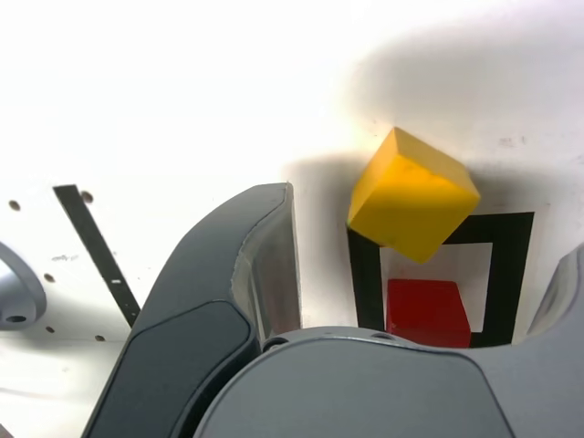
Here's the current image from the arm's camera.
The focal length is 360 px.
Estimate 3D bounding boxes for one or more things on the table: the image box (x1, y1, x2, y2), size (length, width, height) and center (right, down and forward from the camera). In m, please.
1. yellow cube: [348, 128, 480, 263]; [0.042, 0.042, 0.040]; [0.054, -0.014, 0.169] m

